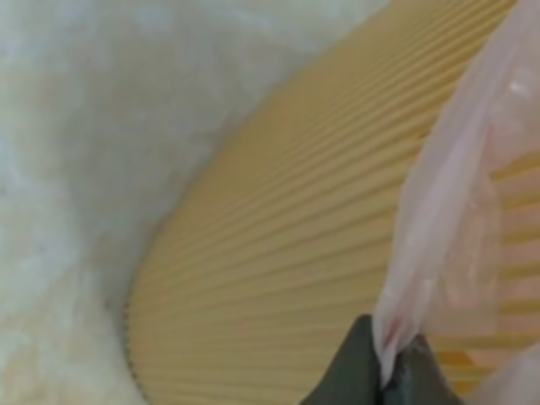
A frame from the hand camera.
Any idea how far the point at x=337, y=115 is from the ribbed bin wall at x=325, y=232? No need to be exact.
4 cm
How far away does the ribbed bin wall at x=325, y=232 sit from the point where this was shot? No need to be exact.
22 cm
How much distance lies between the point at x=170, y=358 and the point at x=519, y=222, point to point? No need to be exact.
19 cm
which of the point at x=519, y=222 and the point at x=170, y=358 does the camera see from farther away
the point at x=170, y=358
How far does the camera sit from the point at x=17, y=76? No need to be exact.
34 cm
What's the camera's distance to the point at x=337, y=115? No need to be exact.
25 cm
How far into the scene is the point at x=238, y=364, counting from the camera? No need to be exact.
27 cm
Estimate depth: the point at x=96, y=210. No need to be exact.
35 cm
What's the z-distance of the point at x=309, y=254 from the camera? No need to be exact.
23 cm
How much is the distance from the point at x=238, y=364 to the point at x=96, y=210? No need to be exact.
11 cm
